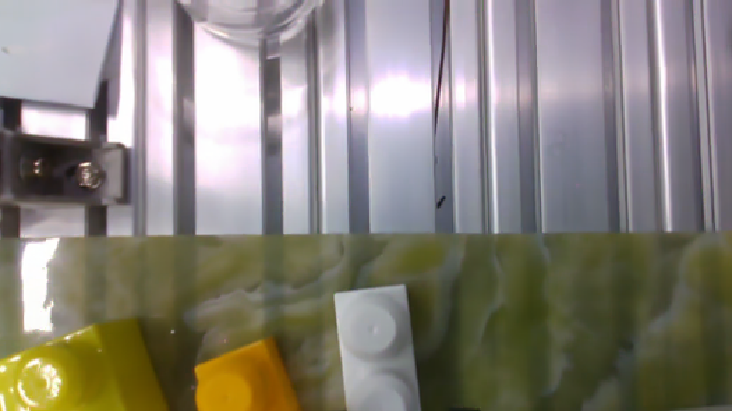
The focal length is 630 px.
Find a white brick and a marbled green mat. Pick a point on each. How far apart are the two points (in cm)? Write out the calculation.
White brick: pixel (379, 358), depth ≈ 25.2 cm
Marbled green mat: pixel (626, 328), depth ≈ 28.5 cm
Difference in the image plane ≈ 11.0 cm
Depth difference = 28.5 - 25.2 = 3.3 cm
Straight-line distance = √(difference in the image plane² + depth difference²) = √(11.0² + 3.3²) = 11.5 cm
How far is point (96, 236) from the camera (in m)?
0.29
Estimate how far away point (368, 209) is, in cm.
28.9
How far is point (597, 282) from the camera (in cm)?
28.6
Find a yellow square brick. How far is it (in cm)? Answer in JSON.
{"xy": [70, 410], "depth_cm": 23.3}
